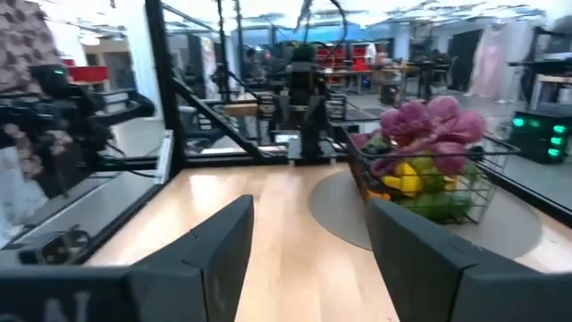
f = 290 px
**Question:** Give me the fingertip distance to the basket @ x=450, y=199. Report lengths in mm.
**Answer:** 415 mm

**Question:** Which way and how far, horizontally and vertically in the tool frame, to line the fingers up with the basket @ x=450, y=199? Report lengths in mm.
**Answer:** 242 mm right, then 157 mm down

